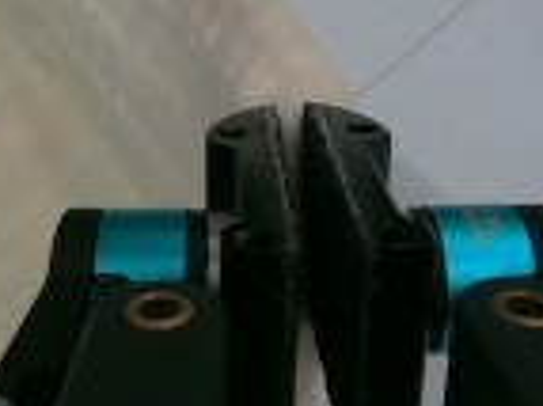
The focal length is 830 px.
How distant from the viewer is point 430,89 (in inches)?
8.70

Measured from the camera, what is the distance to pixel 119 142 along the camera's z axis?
213 millimetres

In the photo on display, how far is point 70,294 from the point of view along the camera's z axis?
0.079 meters

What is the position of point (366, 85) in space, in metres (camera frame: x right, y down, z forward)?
(0.025, -0.032, 0.225)

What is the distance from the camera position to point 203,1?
0.165 m

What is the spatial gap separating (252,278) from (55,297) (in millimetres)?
19

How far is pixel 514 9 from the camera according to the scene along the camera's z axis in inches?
9.10

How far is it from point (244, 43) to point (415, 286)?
86mm

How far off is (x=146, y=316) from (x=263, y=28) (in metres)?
0.094

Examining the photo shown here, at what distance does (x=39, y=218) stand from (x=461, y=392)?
0.542 feet

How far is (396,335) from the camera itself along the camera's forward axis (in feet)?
0.262

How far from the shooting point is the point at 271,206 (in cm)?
8.5

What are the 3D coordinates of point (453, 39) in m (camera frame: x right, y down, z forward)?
(0.050, -0.045, 0.229)

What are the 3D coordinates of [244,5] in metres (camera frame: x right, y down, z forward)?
(-0.005, -0.038, 0.159)

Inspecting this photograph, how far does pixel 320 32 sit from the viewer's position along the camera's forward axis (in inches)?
9.34

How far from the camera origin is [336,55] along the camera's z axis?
23.2cm

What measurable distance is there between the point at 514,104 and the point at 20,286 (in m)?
0.134
